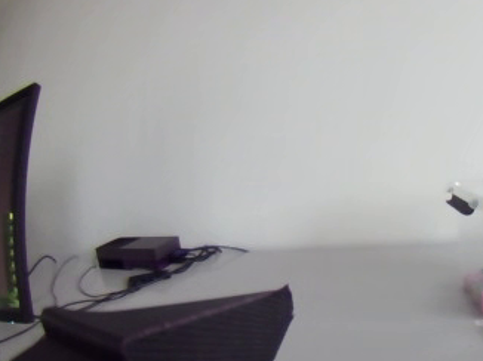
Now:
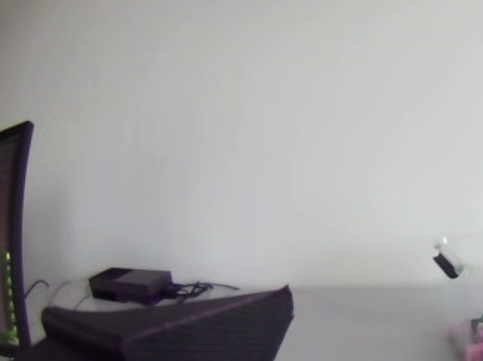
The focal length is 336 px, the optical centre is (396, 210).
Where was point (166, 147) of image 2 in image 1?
[172, 112]
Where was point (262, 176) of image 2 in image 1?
[270, 135]
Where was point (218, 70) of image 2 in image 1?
[224, 33]
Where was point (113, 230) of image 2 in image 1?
[120, 200]
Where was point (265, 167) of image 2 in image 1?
[273, 126]
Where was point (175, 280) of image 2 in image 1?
[183, 245]
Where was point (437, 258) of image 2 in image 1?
[451, 200]
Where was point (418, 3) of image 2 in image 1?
out of view
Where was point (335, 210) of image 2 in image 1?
[344, 166]
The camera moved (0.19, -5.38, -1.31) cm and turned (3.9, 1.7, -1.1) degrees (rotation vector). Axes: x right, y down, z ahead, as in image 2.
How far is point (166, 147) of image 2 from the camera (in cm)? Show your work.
In image 1: (172, 112)
Lens distortion: too large to triangulate
Depth ≈ 73.2 cm
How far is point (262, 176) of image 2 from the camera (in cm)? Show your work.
In image 1: (270, 135)
Lens distortion: too large to triangulate
Depth ≈ 76.7 cm
